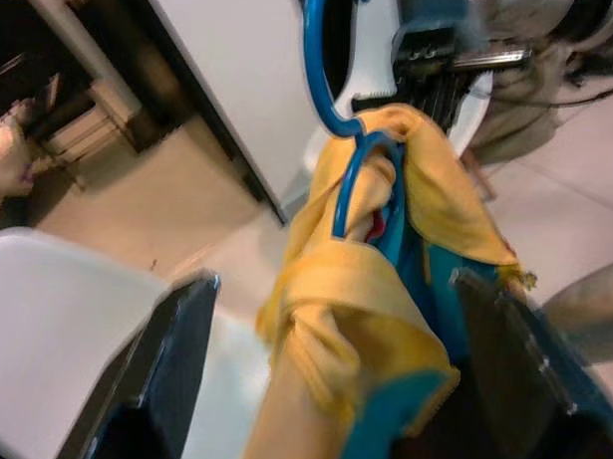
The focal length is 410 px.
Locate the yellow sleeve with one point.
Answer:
(332, 326)

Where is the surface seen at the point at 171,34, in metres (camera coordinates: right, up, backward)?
(-0.328, 0.475, -0.974)

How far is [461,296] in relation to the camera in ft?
0.354

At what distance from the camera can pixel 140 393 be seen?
6.6 cm

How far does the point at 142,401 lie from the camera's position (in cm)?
6.5

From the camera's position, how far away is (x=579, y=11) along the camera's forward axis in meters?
0.309

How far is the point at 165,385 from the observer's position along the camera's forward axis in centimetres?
7.3

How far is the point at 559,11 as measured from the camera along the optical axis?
1.008 feet

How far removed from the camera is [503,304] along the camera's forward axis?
85 mm

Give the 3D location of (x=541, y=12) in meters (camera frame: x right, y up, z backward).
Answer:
(0.180, 0.166, -0.306)

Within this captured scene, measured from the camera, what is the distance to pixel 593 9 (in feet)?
1.016
